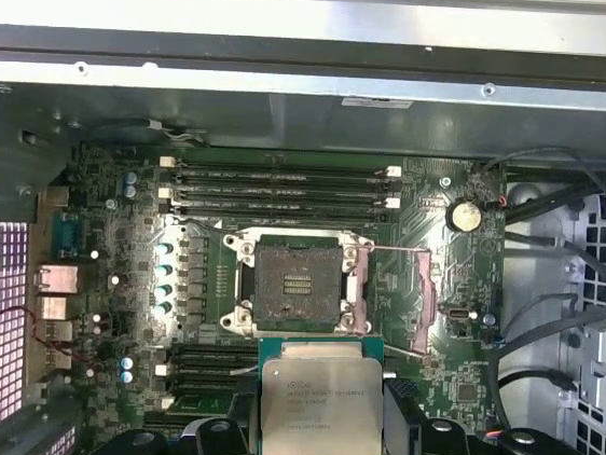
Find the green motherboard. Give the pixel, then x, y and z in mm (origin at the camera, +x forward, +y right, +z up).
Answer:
(126, 235), at (291, -121, -6)

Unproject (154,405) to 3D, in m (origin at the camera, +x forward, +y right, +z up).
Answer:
(0.291, -0.102, -0.123)

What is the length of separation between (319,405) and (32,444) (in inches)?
7.50

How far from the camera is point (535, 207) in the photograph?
0.31 meters

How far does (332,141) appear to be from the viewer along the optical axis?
27.1cm

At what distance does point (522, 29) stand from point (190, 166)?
0.27m

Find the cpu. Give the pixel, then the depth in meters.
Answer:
(318, 409), 0.152 meters

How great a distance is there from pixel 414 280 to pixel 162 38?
224 millimetres

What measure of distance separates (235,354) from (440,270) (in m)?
0.15

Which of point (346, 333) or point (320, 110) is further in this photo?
point (346, 333)

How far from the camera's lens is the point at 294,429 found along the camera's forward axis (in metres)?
0.15

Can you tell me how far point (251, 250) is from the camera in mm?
289

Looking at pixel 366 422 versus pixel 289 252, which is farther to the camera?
pixel 289 252

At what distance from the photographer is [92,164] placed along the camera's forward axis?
0.29m

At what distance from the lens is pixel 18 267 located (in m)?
0.24

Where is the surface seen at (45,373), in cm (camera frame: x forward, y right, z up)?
(27.3, -16.8, -9.6)

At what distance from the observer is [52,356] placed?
27.3 cm

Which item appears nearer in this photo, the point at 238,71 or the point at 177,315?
the point at 238,71

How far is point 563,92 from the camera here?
14.9 cm
